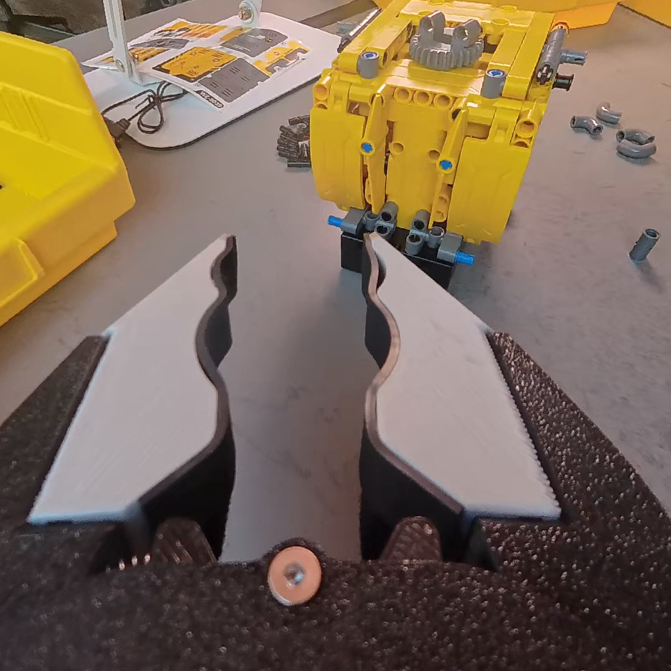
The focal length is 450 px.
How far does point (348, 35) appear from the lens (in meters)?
0.181

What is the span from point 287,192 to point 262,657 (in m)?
0.268

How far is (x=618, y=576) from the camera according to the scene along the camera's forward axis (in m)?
0.062

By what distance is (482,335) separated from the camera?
0.097 meters

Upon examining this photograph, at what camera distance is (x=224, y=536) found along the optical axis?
6.81 inches

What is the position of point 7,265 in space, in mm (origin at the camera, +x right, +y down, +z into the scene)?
(-146, -33, 188)

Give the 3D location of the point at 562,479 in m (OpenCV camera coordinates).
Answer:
(0.033, 0.020, 0.072)

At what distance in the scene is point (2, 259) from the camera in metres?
0.185

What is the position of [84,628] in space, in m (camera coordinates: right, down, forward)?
(-0.027, 0.030, 0.050)

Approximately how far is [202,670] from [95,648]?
1.1 cm

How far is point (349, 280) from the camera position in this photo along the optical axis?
0.241 metres

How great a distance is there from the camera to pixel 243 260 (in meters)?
0.251

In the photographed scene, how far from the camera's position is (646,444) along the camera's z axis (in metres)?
0.193

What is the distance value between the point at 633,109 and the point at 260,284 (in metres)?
0.306

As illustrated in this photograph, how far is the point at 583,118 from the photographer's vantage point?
312mm
